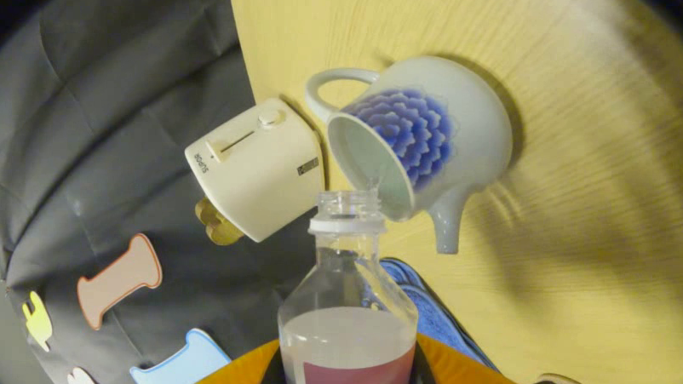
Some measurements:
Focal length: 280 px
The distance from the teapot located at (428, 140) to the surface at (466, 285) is 9 in.
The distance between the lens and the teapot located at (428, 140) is 4 in.
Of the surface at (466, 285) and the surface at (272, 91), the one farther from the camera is the surface at (272, 91).
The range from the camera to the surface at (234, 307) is 18 in.
